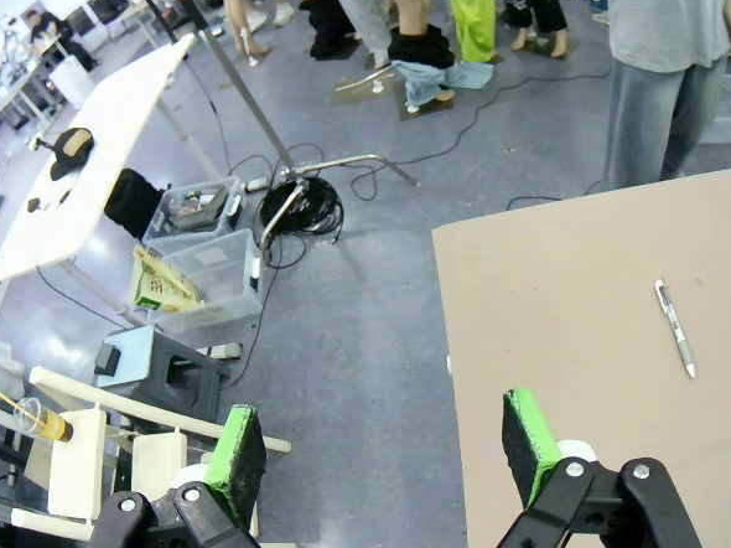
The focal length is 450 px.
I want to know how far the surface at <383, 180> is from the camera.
80.3in

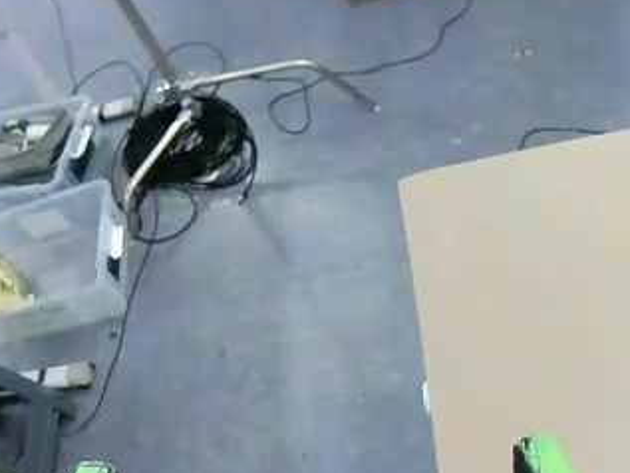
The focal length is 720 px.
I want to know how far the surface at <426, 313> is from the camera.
24.0in

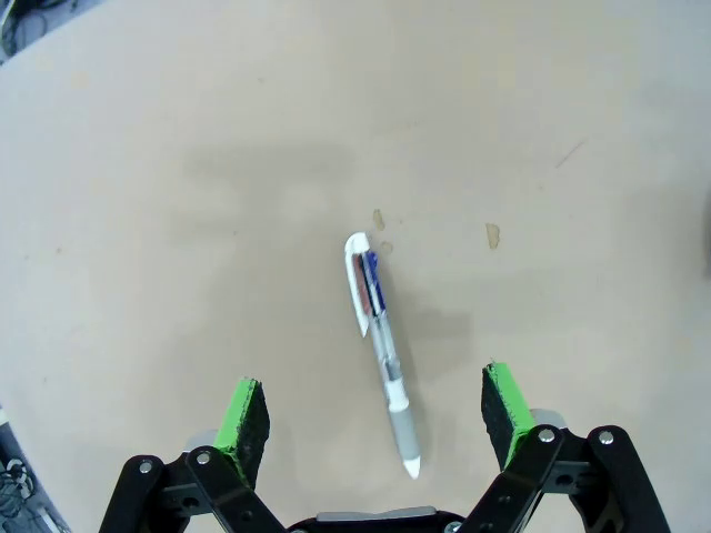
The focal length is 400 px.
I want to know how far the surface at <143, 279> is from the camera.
7.7in

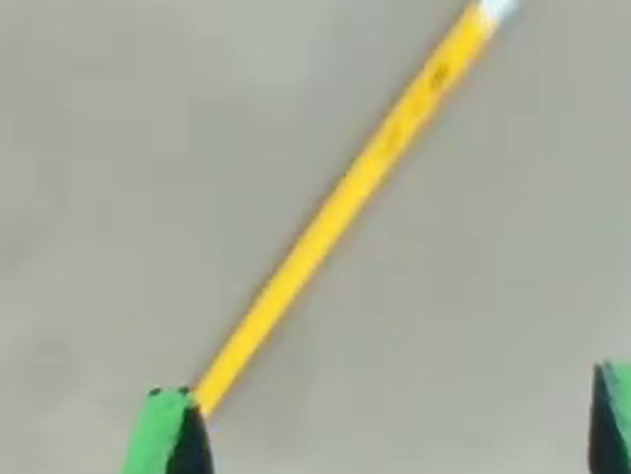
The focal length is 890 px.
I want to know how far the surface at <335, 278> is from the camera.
9.8in

